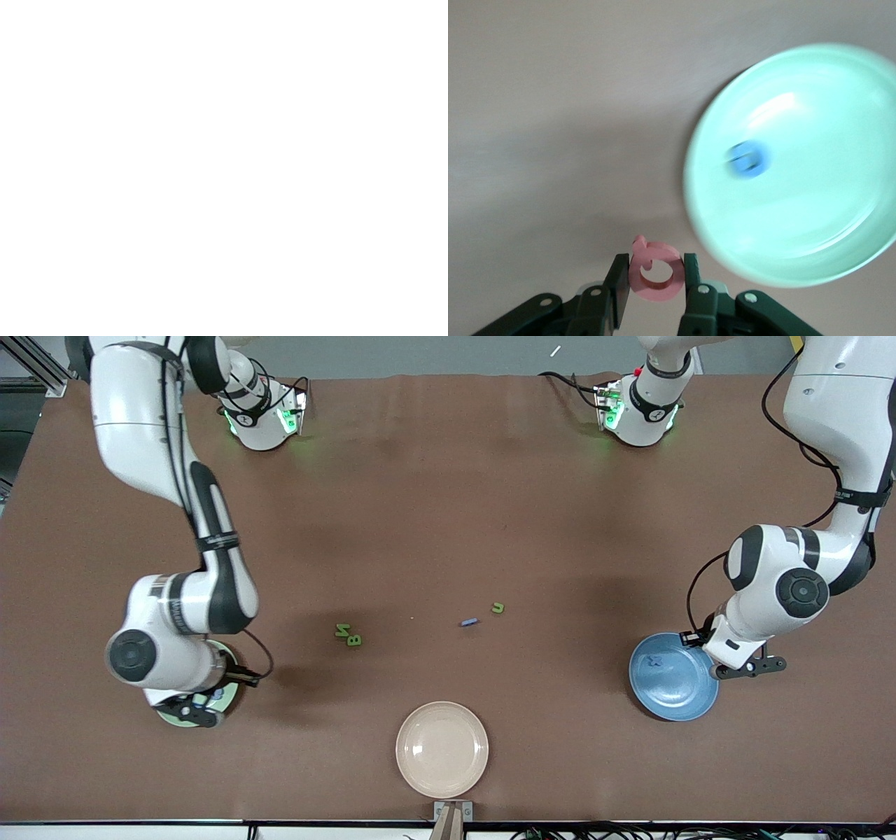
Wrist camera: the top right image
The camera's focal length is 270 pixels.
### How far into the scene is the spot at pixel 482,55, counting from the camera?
0.213 metres

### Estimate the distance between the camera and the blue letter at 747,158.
0.227 metres

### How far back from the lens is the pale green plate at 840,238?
0.244 metres

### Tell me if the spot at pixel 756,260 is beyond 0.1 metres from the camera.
yes

